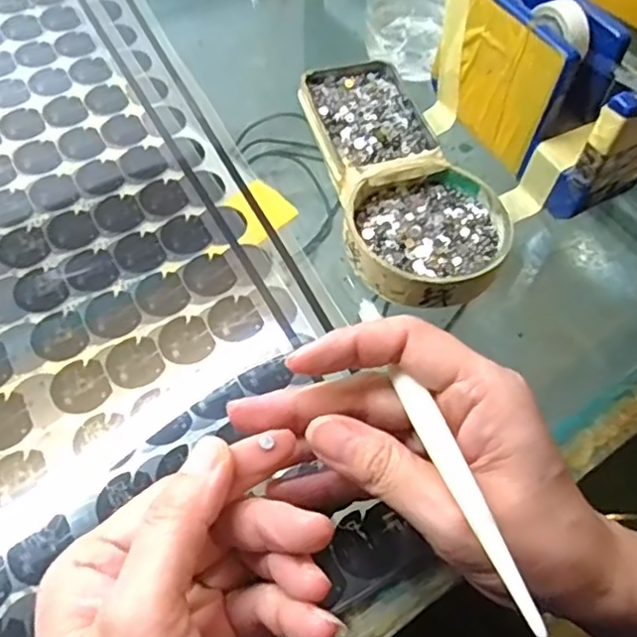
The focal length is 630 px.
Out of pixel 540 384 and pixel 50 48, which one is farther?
pixel 540 384

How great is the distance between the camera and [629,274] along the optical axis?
1.813 feet

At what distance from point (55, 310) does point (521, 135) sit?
0.258m

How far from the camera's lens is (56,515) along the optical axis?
0.814 ft

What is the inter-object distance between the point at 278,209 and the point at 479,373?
16.9 centimetres

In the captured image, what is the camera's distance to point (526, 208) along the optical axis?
354 mm

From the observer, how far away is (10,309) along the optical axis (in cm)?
30.1

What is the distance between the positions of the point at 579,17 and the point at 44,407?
0.313 meters

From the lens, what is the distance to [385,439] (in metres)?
0.218

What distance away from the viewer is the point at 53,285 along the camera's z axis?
308 millimetres

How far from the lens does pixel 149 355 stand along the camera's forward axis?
0.942 ft

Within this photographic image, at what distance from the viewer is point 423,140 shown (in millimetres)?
364

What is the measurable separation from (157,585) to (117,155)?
258mm

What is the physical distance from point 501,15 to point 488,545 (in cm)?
26.6

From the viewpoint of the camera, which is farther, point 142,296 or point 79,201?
point 79,201

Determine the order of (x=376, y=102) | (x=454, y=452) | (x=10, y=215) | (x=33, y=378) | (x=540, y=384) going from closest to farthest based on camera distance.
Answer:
(x=454, y=452)
(x=33, y=378)
(x=10, y=215)
(x=376, y=102)
(x=540, y=384)

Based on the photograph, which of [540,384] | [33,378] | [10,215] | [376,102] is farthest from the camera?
[540,384]

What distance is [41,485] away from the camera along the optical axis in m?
0.255

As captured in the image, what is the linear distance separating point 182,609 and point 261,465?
0.167ft

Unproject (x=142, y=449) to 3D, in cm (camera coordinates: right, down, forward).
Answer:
(-7.3, 5.5, 26.4)

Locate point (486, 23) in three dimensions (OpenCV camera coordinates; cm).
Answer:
(8.9, -15.6, 33.1)

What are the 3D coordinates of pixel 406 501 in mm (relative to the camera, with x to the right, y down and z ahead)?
(29, 60, 206)

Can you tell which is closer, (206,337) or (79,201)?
(206,337)
